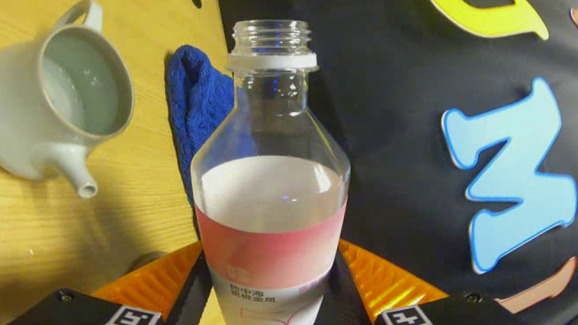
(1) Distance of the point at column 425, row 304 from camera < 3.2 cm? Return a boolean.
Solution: false
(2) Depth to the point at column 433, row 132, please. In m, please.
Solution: approx. 0.464 m
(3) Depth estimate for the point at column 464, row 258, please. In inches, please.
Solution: approx. 17.2 in
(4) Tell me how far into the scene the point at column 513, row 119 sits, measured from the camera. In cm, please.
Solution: approx. 41.9 cm
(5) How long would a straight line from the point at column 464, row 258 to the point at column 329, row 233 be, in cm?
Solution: approx. 50.1 cm
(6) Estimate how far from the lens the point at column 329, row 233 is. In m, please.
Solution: approx. 0.098 m
